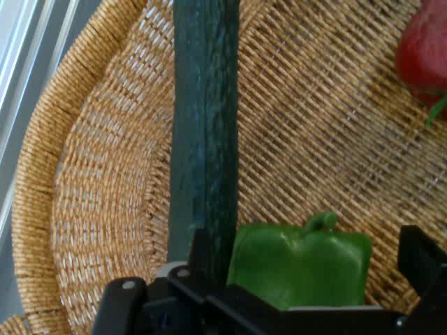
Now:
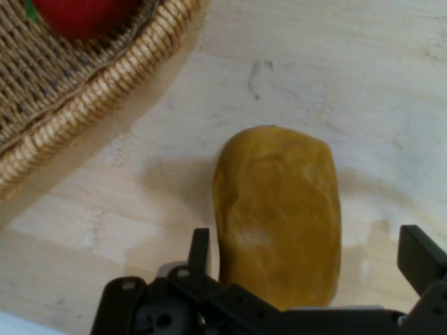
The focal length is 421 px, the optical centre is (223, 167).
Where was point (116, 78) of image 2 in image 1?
out of view
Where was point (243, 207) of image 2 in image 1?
out of view
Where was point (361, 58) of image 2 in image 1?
out of view
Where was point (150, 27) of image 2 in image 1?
out of view
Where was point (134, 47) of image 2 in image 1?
out of view
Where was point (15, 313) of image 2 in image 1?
out of view
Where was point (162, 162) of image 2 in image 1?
out of view
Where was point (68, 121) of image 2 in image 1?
out of view
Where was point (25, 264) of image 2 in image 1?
out of view
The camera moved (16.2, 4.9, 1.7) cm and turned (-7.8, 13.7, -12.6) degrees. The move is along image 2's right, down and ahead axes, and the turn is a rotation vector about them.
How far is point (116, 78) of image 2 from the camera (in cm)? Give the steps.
In image 1: out of view, so can't triangulate
Depth by eye ≈ 15.3 cm
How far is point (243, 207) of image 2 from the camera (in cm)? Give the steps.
In image 1: out of view, so can't triangulate
Depth by eye ≈ 17.5 cm
